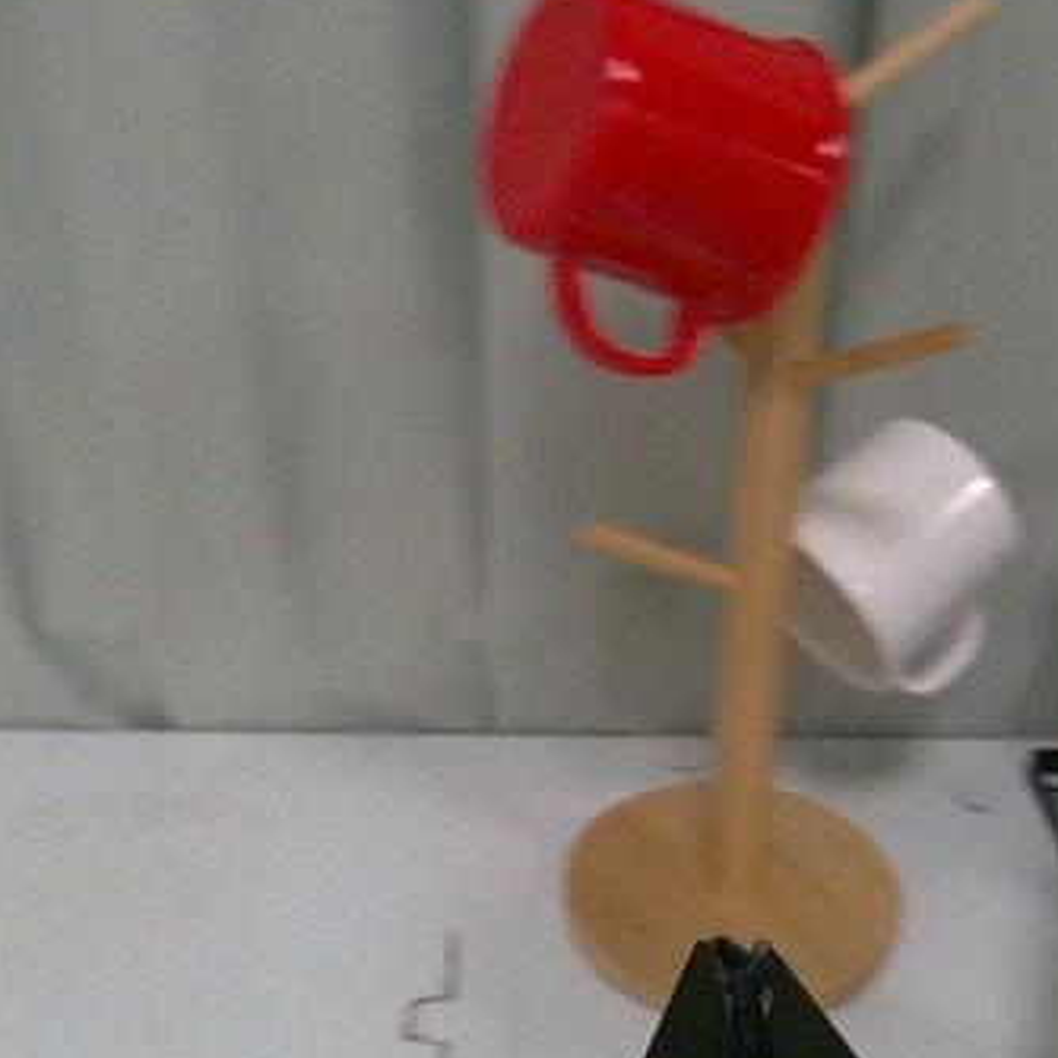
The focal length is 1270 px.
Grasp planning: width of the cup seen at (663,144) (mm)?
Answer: 88 mm
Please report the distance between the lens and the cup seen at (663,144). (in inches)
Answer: 11.4 in
